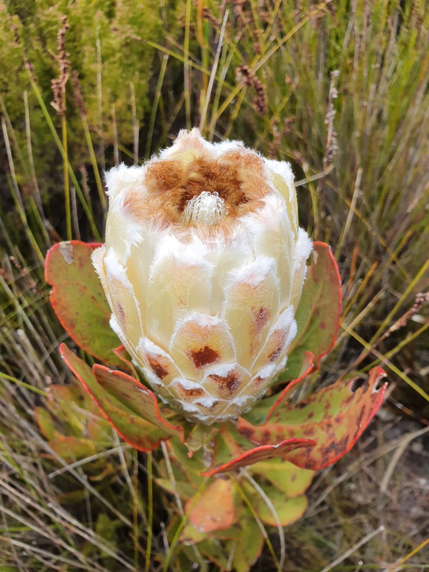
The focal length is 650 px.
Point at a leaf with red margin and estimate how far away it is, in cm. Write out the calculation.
Position in the image: (323, 421)
Opposite edges: (254, 441), (384, 392)
Apparent size = √((384 − 254)² + (441 − 392)²) = 139 px
Physical size ≈ 6.0 cm
Depth = focal length × physical size / apparent size = 650 × 6.0 / 139 = 28.1 cm
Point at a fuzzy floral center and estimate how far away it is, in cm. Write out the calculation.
Position in the image: (204, 209)
Opposite edges: (182, 216), (224, 203)
Apparent size = √((224 − 182)² + (216 − 203)²) = 44 px
Physical size ≈ 1.7 cm
Depth = focal length × physical size / apparent size = 650 × 1.7 / 44 = 25.1 cm
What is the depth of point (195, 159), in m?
0.261
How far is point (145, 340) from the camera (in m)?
0.245
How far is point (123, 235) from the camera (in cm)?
23.1
